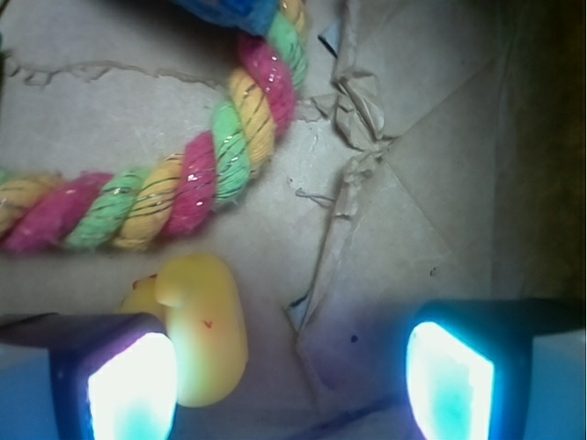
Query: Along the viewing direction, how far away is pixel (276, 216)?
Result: That's 85 mm.
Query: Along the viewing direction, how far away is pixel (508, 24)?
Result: That's 85 mm.
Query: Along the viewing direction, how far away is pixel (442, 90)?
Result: That's 87 mm.
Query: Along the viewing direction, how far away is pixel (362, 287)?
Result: That's 87 mm.
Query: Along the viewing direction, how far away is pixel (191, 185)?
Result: That's 66 mm.
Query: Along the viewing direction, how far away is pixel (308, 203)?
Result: That's 86 mm.
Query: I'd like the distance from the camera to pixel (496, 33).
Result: Roughly 86 mm.
